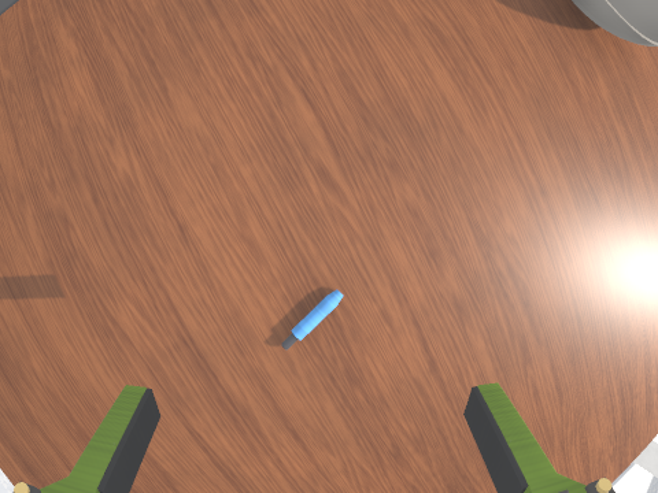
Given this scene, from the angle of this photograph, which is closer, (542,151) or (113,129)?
(113,129)

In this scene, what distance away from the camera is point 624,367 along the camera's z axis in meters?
0.28

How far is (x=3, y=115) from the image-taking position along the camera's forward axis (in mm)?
188

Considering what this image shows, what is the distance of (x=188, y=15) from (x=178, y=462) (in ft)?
1.02

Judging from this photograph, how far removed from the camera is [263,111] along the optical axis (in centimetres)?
21.8

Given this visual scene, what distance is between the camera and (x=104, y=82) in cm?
20.1

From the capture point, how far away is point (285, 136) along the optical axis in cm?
22.1

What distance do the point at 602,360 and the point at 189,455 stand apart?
0.36 m

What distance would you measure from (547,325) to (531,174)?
0.389 feet

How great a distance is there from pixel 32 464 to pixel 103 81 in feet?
1.02

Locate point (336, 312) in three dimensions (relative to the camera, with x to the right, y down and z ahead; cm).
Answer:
(0.5, 4.2, 23.3)

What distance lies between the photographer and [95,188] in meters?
0.20

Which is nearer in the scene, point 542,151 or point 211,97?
point 211,97

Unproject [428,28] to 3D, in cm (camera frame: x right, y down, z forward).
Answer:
(7.2, -15.6, 23.0)

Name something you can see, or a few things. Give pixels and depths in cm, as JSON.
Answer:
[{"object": "plug", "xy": [313, 318], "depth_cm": 22.2}]

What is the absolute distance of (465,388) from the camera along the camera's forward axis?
0.25 metres

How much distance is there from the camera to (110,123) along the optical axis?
0.669 ft
